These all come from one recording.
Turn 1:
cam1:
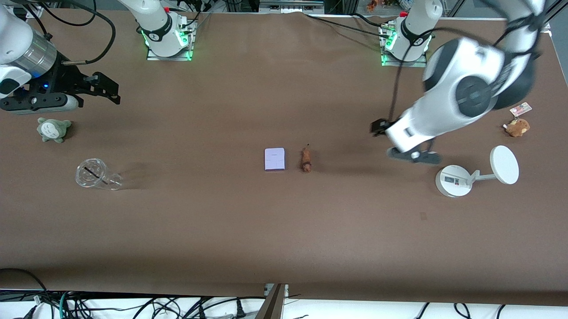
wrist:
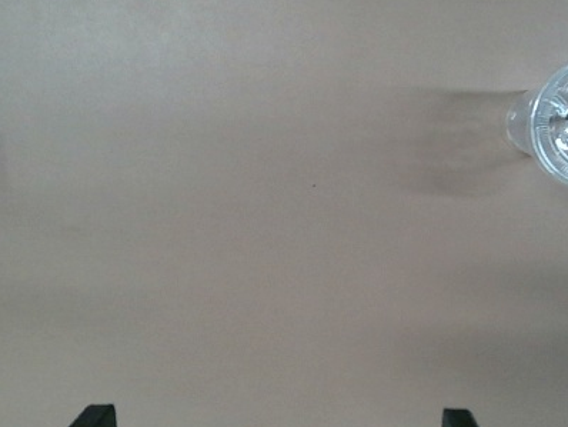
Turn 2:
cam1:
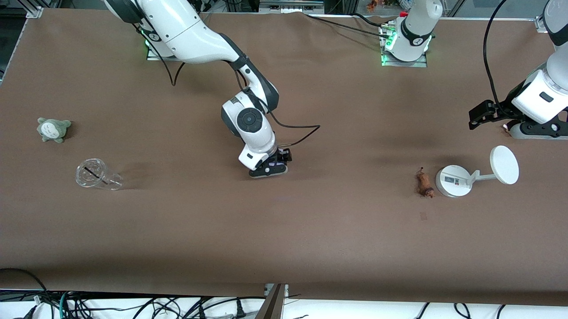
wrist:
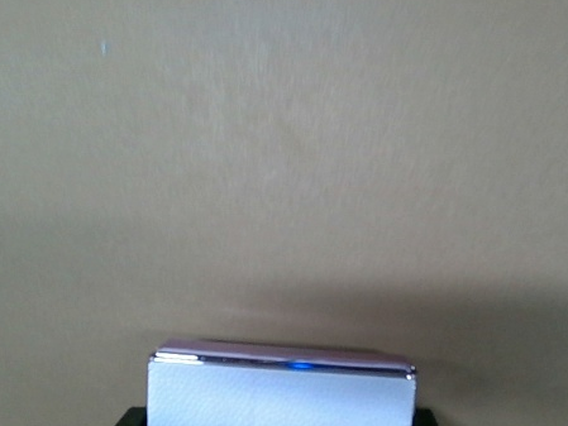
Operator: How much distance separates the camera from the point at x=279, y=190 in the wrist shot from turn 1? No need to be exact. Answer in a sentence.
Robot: It's 0.57 m away.
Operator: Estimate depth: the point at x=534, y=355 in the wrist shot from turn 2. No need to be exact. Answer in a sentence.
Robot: The depth is 0.14 m.
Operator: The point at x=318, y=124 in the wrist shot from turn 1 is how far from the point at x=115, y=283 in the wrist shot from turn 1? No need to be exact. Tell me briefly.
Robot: roughly 0.28 m
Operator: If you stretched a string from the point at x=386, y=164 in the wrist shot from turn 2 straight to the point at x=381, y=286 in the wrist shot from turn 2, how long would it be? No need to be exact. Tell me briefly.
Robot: Approximately 0.04 m.
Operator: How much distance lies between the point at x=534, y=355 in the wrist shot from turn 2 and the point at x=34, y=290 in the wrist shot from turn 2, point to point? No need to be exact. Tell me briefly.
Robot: ~0.16 m
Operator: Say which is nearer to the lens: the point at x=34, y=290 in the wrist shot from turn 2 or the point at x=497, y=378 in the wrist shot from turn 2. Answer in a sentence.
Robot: The point at x=497, y=378 in the wrist shot from turn 2 is nearer the lens.
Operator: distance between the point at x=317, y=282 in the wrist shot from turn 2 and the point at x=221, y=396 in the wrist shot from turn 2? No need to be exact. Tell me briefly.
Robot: About 0.04 m, straight-line.
